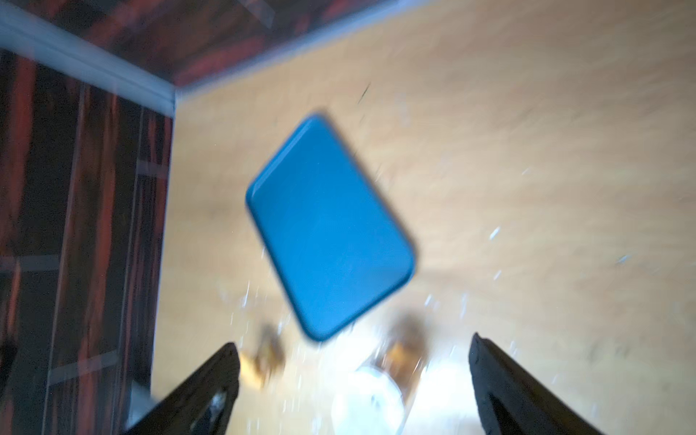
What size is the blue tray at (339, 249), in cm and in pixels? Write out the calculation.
Real span ≈ 30.1 cm
Edge pixels: (271, 159), (370, 307)
Span in the image = √((370 - 271)² + (307 - 159)²) = 178 px
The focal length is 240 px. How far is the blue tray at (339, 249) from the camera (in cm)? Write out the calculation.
Depth = focal length × real span / span in the image = 240 × 30.1 / 178 = 40.6 cm
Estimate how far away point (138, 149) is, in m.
0.633
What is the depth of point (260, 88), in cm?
49.5
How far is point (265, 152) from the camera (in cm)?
47.3
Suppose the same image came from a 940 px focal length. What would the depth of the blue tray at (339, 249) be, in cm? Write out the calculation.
Depth = focal length × real span / span in the image = 940 × 30.1 / 178 = 159.0 cm
